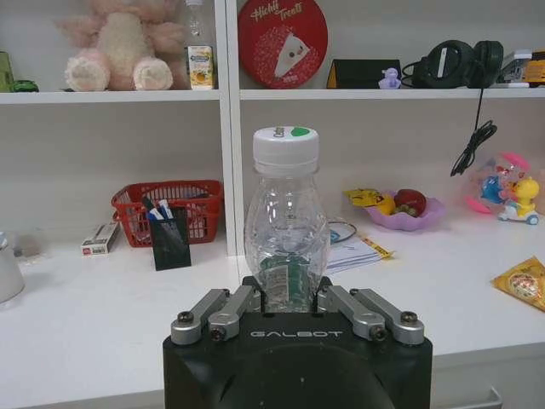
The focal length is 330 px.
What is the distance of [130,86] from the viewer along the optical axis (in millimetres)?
694

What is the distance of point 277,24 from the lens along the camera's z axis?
2.438ft

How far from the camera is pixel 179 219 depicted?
65.5cm

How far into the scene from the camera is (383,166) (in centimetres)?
97.6

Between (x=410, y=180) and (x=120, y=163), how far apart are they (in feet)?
2.71

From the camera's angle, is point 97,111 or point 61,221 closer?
point 97,111

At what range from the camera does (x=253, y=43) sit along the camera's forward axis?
2.459 ft

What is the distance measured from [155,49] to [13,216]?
1.905 feet

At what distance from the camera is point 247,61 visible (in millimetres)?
760

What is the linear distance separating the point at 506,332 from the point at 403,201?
0.47m

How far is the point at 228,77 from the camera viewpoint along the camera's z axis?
61.6cm

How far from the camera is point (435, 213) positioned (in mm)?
836

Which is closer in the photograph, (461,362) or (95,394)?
(95,394)

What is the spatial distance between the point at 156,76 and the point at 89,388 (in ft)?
1.72

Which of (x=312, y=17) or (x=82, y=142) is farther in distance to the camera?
(x=82, y=142)

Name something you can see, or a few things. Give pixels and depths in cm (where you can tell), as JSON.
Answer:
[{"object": "black pen holder", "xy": [170, 240], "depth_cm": 66.3}, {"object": "pink bowl", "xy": [400, 211], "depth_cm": 84.3}, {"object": "white cap", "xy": [286, 152]}]

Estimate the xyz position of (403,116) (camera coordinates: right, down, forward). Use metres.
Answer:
(0.380, -0.256, 0.934)

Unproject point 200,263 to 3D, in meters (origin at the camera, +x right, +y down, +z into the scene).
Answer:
(-0.143, 0.119, 0.703)
